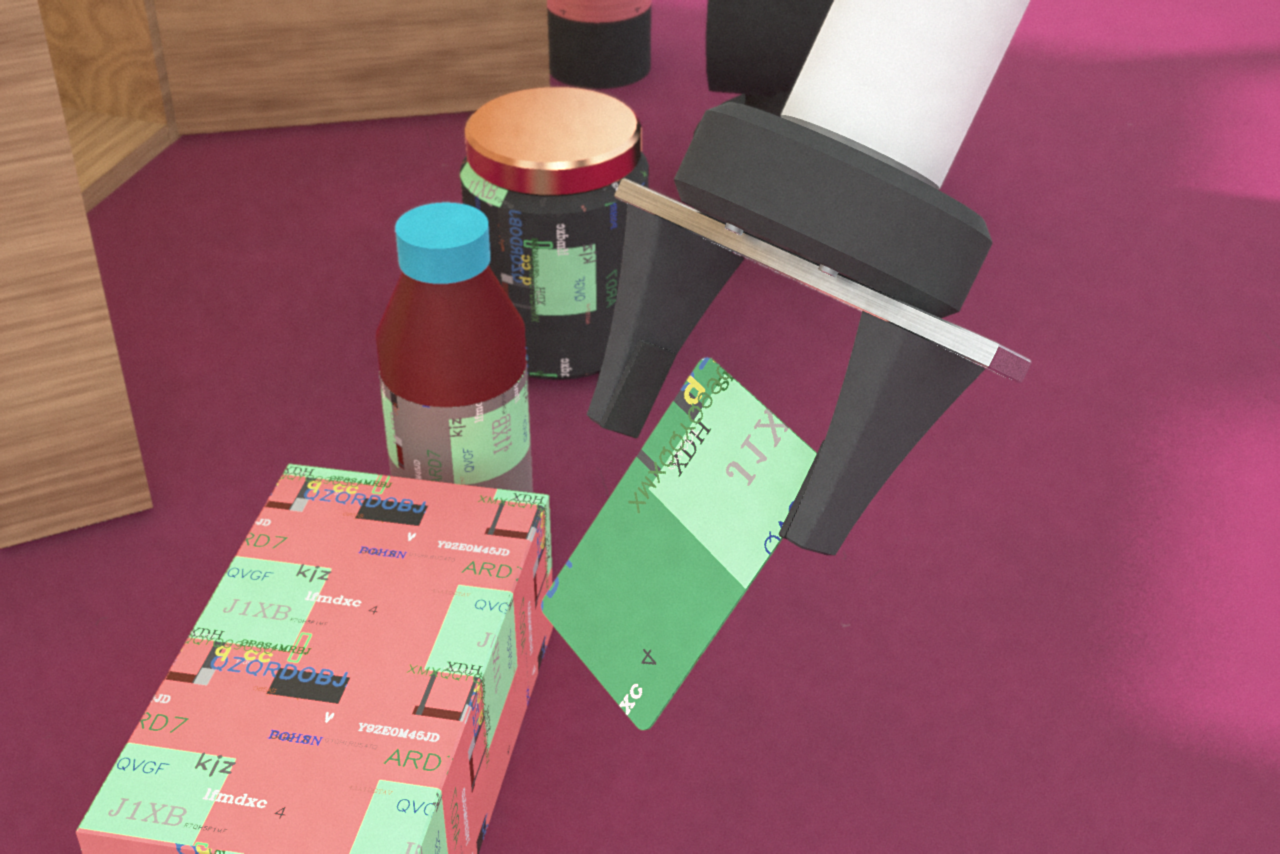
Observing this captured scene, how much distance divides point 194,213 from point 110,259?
54mm

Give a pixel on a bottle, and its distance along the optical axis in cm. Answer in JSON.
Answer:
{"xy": [453, 358], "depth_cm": 53.8}

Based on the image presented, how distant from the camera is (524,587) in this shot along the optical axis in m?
0.522

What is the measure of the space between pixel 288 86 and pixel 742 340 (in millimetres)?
310

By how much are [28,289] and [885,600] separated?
0.317 meters

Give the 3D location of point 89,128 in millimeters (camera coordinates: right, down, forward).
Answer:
(-289, -157, 863)

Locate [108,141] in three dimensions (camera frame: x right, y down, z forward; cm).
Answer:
(-27.5, -14.8, 85.1)

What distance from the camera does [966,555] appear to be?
610mm

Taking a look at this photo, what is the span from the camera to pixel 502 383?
551 millimetres

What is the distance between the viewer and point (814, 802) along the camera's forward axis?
1.692ft

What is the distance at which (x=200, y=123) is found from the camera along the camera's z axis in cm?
87.5

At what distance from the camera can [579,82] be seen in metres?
0.928

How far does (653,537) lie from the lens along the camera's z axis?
1.430ft

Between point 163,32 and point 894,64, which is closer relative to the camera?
point 894,64

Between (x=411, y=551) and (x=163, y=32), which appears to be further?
(x=163, y=32)

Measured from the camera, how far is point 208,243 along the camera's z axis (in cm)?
79.1

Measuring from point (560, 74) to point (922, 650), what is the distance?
0.480m

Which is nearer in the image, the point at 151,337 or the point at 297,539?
the point at 297,539
